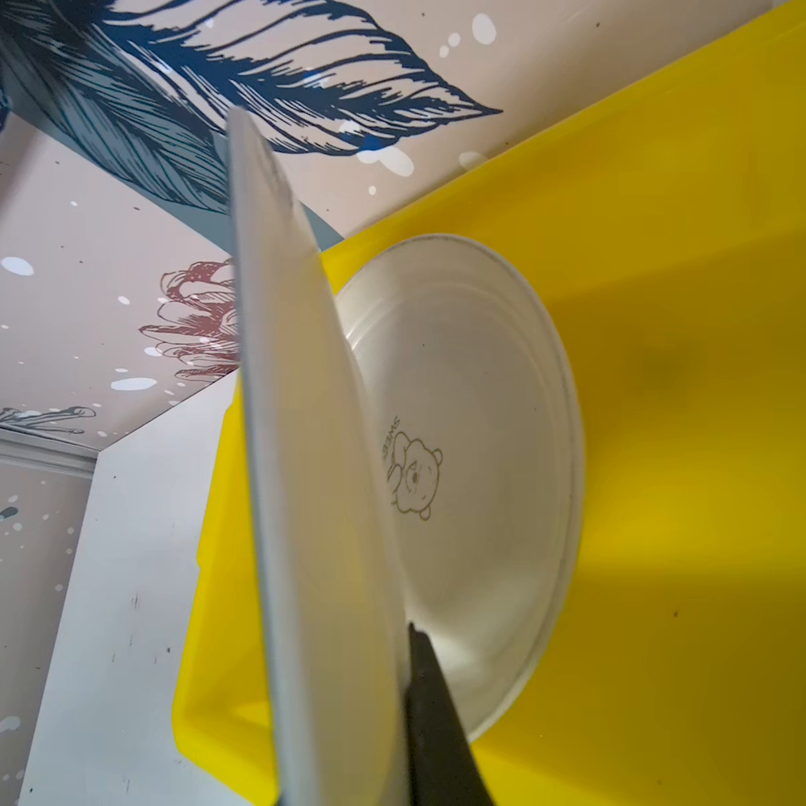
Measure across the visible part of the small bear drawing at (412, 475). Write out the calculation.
Real span ≈ 3.2 cm
Edges: (405, 512), (419, 439)
Span in the image = √((419 - 405)² + (512 - 439)²) = 74 px
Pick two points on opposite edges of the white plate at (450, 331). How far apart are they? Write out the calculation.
Real span ≈ 15.4 cm
Edges: (430, 236), (530, 675)
Span in the image = √((530 - 430)² + (675 - 236)²) = 450 px
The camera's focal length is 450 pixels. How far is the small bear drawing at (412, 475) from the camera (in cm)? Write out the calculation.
Depth = focal length · real span / span in the image = 450 · 3.2 / 74 = 19.5 cm
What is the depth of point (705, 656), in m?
0.171
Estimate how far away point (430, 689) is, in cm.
7.5
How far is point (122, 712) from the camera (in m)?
0.449
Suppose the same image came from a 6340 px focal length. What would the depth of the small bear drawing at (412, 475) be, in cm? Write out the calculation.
Depth = focal length · real span / span in the image = 6340 · 3.2 / 74 = 274.2 cm
